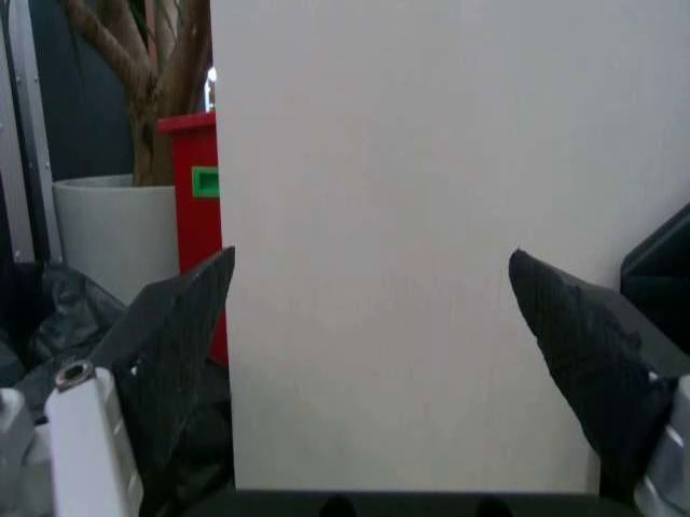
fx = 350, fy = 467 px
> In this picture, how far from the camera is the white wall at (366,215)? Use m. No need to be exact.
0.40
> I want to know how far the surface at (254,158) is from the camera. Use m. No need to be exact.
0.42
> how much further back is the surface at (74,208) compared to the surface at (410,367)
Use m. No need to be exact.
0.22
> please estimate depth for the surface at (645,172)
Use m. No need to be exact.
0.35
> Estimate how far from the lens the surface at (330,179) is. Use m. No need to be exact.
0.41
